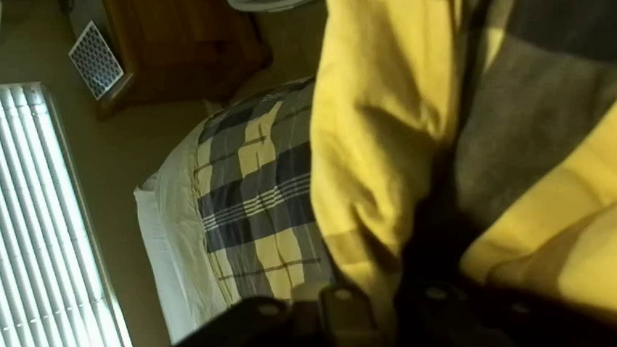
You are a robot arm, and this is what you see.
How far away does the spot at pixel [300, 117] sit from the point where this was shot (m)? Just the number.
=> 1.10
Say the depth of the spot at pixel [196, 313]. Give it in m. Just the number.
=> 1.63
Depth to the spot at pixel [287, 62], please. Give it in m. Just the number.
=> 2.13
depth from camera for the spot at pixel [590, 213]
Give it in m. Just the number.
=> 0.12
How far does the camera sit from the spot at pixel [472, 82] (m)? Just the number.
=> 0.14
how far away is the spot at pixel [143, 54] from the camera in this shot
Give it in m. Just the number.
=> 1.86
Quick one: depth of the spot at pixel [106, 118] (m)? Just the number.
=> 2.13
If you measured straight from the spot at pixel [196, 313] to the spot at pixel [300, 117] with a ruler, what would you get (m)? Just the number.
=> 0.84
